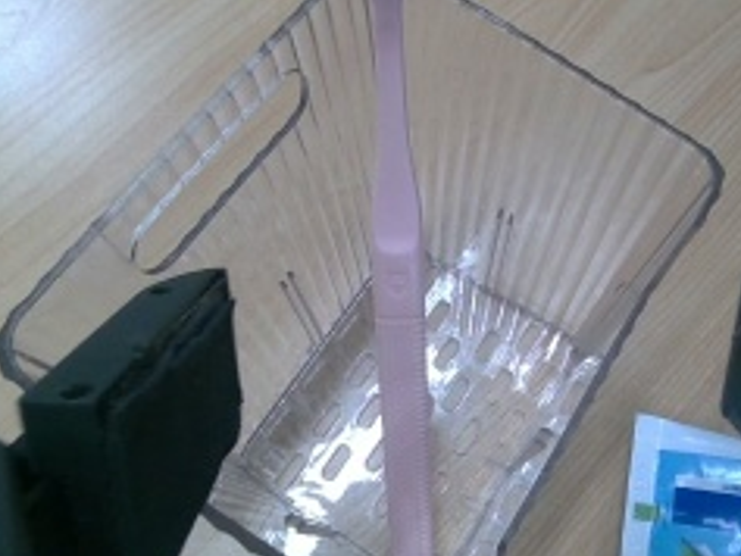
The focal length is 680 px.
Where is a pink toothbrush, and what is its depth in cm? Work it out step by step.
Position in the image: (401, 335)
Opposite edges: (372, 266), (422, 264)
Size in pixels = √((422 - 372)² + (266 - 264)²) = 50 px
Real size ≈ 1.2 cm
Depth = focal length × real size / size in pixels = 680 × 1.2 / 50 = 16.3 cm
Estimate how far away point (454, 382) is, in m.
0.23
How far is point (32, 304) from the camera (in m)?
0.11
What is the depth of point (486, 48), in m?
0.15
